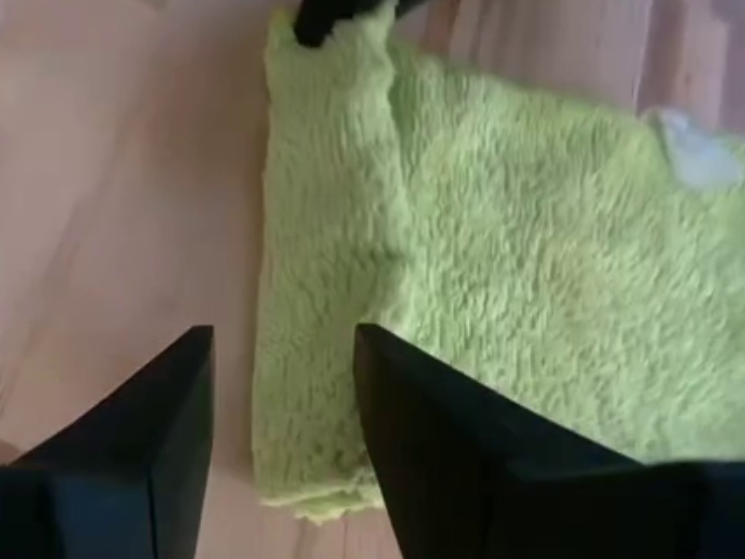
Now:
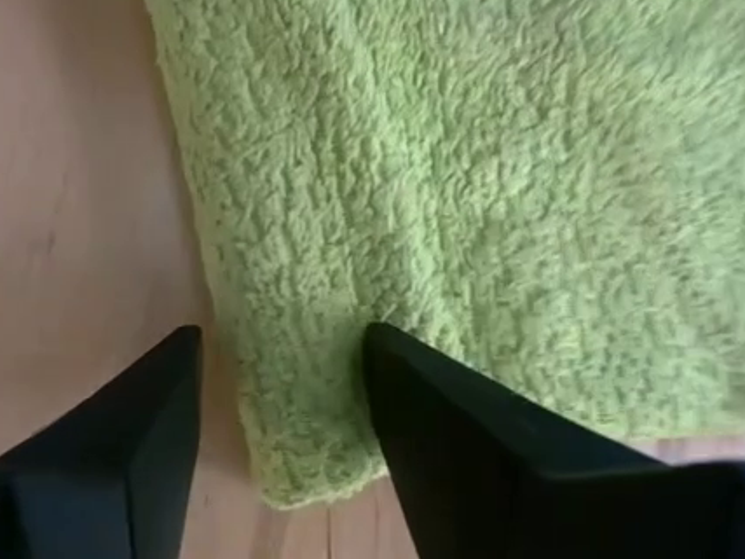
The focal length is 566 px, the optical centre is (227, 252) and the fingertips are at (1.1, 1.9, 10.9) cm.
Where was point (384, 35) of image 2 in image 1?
[424, 189]
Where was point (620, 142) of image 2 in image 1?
[569, 294]
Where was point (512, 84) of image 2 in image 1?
[502, 239]
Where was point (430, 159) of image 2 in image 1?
[441, 279]
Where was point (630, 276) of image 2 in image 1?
[566, 392]
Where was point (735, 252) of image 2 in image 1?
[641, 389]
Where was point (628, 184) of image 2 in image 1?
[572, 325]
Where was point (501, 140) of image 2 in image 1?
[490, 277]
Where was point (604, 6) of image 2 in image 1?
[570, 197]
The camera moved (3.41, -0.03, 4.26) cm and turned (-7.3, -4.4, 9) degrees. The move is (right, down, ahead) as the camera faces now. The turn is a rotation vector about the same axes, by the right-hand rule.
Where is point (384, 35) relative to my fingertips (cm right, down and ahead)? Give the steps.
In image 1: (424, 189)
Lens distortion: small
Corrected for the turn = (424, 189) rotated by (7.3, 4.4, -9) degrees = (461, 76)
Disparity in x = 461 - 384 = 77 px
Pixels from centre = 461 - 227 = 234 px
Depth = (focal length × move right - pixels from centre × move ahead) / disparity = (566 × 3.41 - 234 × 4.26) / 77 = (1930.06 - 996.84) / 77 = 933.22 / 77 = 12.1 cm
Right of the camera = (x - centre x) × depth / focal length = (384 - 227) × 12.1 / 566 = 3.4 cm
Down from the camera = (y - centre y) × depth / focal length = (35 - 252) × 12.1 / 566 = -4.6 cm
Offset = (right, down, depth) - fingertips = (3.4, -4.6, 12.1) - (1.1, 1.9, 10.9) = (2.3, -6.5, 1.2) cm
Between the fingers? no
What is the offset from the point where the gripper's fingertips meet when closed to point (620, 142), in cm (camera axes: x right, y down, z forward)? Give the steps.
In image 1: (569, 294)
Lens distortion: small, but the shift is too small to rely on once the turn is undone
Depth ≈ 13.7 cm
Right of the camera = (x - centre x) × depth / focal length = (620 - 227) × 13.7 / 566 = 9.5 cm
Down from the camera = (y - centre y) × depth / focal length = (142 - 252) × 13.7 / 566 = -2.7 cm
Offset = (right, down, depth) - fingertips = (9.5, -2.7, 13.7) - (1.1, 1.9, 10.9) = (8.4, -4.6, 2.8) cm
Between the fingers? no
